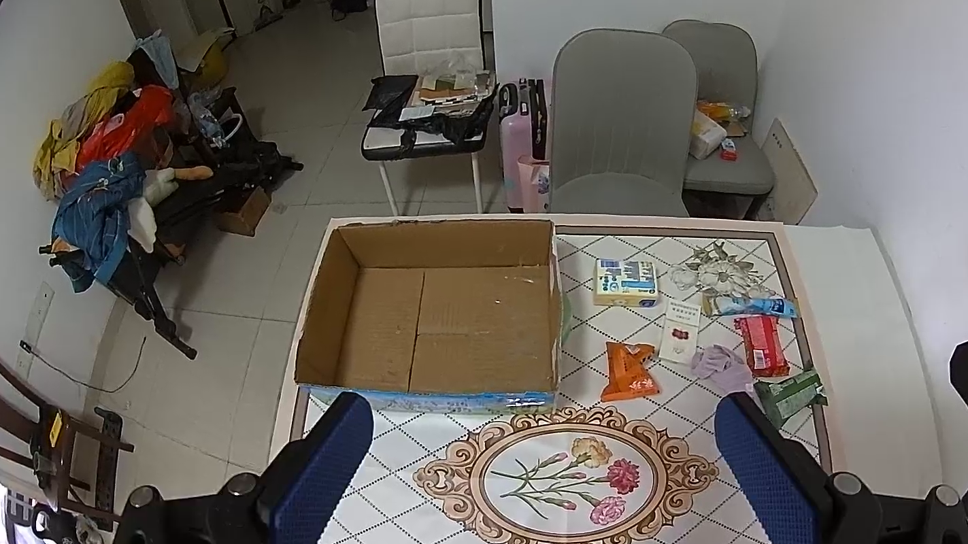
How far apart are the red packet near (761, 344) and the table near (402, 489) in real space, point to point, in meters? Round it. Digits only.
0.56

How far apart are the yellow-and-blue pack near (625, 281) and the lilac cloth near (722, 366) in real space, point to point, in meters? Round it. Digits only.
0.20

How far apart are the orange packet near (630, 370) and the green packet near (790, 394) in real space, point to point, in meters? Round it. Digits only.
0.25

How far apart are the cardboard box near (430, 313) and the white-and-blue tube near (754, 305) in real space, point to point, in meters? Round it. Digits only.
0.51

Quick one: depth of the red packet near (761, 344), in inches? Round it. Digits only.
23

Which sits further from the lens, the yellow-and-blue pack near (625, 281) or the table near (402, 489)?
yellow-and-blue pack

